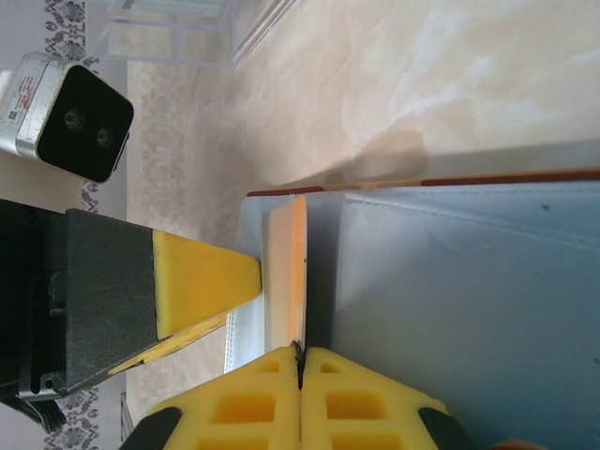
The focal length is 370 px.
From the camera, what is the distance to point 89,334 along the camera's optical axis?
115 millimetres

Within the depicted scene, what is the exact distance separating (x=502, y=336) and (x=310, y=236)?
65mm

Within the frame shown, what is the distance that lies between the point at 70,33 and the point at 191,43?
45.3 centimetres

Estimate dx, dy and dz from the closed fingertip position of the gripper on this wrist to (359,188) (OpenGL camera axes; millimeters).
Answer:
(16, 47, -10)

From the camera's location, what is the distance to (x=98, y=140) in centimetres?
17.0

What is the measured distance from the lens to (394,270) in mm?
90

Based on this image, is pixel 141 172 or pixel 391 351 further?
pixel 141 172

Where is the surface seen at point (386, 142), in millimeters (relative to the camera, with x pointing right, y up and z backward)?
(22, 23, -96)

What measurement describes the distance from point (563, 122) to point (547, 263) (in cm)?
2.4

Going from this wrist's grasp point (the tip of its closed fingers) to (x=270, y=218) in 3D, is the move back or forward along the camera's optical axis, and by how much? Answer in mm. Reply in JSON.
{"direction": "forward", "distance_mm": 40}

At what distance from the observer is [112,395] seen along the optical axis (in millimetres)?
588

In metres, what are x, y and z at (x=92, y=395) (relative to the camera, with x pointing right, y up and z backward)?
(-0.327, -0.261, -0.573)

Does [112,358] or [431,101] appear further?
[112,358]

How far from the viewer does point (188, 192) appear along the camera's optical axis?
25.3 cm

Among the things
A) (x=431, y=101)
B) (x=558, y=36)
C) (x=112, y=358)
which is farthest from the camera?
(x=112, y=358)

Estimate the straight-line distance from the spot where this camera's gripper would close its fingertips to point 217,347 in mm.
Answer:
125

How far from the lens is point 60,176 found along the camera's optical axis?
17.0 cm

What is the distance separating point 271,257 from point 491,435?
0.081 metres

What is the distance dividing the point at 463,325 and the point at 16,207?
0.144 meters

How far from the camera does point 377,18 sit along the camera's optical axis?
0.323 feet

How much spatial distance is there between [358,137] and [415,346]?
58 millimetres

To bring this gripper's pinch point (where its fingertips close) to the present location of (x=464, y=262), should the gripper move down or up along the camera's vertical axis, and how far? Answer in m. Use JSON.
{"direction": "up", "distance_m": 0.029}

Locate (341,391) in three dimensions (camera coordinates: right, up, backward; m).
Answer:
(0.008, -0.031, -0.070)

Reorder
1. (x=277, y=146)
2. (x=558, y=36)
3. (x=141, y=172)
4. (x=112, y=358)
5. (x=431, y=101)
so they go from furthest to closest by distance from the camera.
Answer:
(x=141, y=172) → (x=277, y=146) → (x=112, y=358) → (x=431, y=101) → (x=558, y=36)

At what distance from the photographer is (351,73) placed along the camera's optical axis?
0.107 meters

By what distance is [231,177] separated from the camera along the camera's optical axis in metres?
0.187

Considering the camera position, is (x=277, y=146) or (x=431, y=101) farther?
(x=277, y=146)
